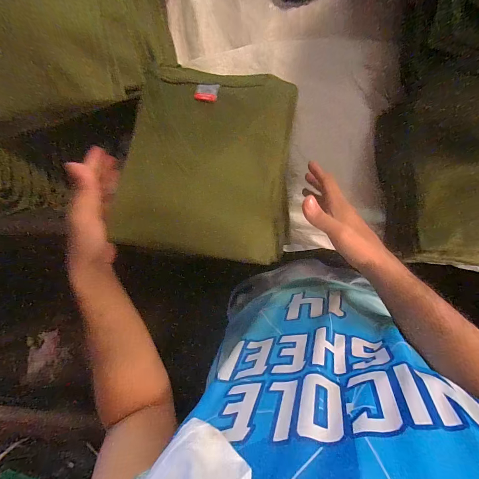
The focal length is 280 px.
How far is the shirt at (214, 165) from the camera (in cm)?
39.4
